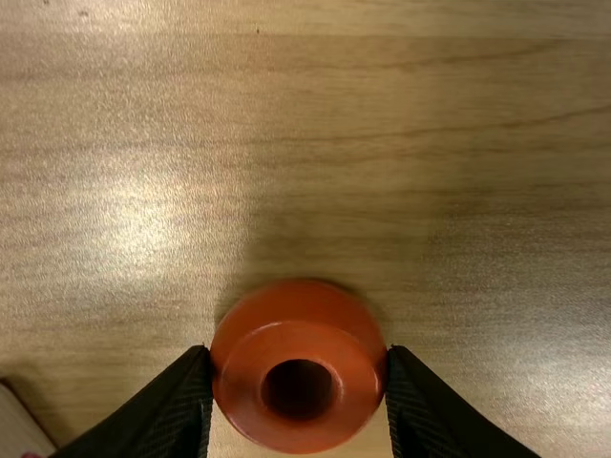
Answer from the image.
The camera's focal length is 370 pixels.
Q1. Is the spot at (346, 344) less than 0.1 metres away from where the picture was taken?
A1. Yes

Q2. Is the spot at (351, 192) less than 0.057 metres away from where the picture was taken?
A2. No

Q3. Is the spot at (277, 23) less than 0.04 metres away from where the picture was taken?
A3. No

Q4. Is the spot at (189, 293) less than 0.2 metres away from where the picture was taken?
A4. Yes

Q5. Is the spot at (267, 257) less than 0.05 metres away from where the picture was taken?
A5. No

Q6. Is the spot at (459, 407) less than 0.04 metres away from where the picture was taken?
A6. No

